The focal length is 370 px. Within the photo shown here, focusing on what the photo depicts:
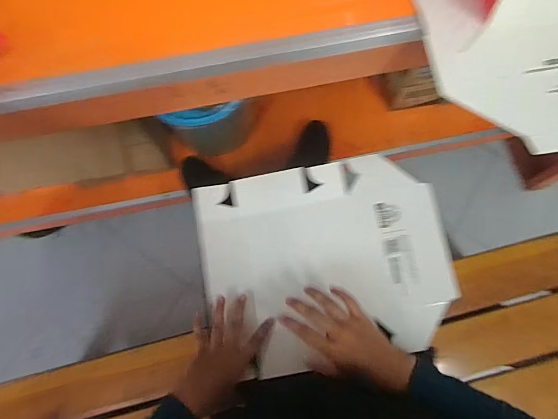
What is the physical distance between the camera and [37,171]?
0.816 m

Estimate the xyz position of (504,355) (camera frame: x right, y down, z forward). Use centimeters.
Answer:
(43.3, 28.0, 68.7)

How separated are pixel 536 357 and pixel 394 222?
0.409 m

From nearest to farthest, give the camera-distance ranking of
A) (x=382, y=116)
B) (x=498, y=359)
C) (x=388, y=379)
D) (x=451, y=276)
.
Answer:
(x=388, y=379), (x=451, y=276), (x=498, y=359), (x=382, y=116)

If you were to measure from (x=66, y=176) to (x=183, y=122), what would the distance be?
27.8 cm

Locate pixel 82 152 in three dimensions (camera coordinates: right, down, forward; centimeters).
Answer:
(-39.7, -11.5, 76.5)

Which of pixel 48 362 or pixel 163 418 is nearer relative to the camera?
pixel 163 418

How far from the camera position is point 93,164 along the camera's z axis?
790mm

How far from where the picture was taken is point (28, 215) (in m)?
1.077

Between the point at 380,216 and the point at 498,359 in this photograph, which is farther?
the point at 498,359

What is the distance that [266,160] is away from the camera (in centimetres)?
118.4

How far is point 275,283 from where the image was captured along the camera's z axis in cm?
54.4

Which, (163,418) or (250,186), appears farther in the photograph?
(250,186)

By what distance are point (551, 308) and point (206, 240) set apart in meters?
0.618

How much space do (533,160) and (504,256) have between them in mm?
605

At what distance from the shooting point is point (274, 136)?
115.8 cm

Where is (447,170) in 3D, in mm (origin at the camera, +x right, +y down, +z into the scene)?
(507, -116, 1079)

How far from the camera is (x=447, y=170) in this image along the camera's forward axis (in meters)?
1.080

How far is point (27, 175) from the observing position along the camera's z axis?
819mm

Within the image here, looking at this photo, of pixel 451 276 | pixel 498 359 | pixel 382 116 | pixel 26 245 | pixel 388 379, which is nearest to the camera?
pixel 388 379

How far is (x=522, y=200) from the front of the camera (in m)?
1.152

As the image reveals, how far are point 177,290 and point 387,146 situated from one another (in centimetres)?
77.6

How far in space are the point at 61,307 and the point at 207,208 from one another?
3.097 feet
